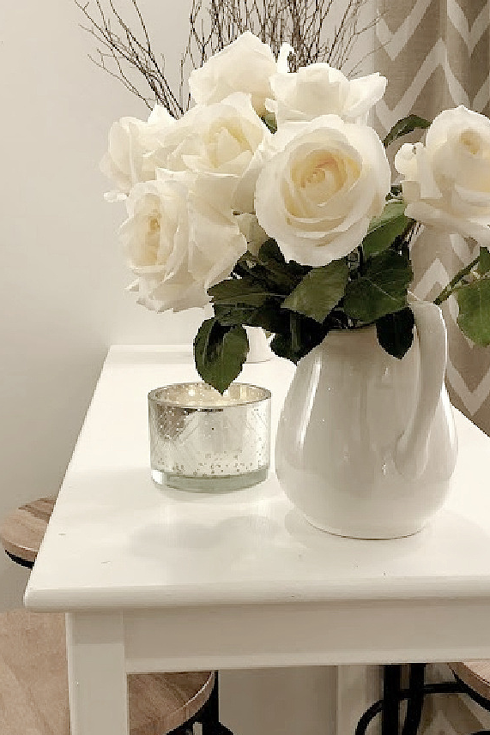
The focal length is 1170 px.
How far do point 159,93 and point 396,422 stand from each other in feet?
3.64

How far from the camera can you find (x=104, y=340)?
219 cm

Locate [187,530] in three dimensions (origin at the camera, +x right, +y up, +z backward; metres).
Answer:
(-0.06, -0.17, -1.19)

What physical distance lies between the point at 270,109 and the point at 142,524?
17.2 inches

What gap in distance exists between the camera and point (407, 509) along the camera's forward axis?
1132 mm

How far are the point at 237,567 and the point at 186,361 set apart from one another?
992 millimetres

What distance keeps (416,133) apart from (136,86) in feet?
1.67

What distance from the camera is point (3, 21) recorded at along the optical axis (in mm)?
2094

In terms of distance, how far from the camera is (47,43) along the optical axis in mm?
2104

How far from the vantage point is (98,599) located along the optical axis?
3.38 ft

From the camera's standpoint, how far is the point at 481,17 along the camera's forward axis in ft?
6.75

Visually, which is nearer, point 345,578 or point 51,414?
point 345,578

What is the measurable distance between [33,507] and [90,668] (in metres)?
0.96

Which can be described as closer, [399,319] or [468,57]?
[399,319]

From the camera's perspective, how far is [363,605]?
1081mm

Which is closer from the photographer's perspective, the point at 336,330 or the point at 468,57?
the point at 336,330

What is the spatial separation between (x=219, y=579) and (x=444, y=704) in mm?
1243

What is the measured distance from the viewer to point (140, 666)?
108 cm

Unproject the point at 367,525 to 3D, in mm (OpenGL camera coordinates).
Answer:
(120, -154, -1137)

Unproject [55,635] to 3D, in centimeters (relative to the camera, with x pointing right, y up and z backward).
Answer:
(-25, -36, -156)

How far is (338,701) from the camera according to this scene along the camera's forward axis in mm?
2214
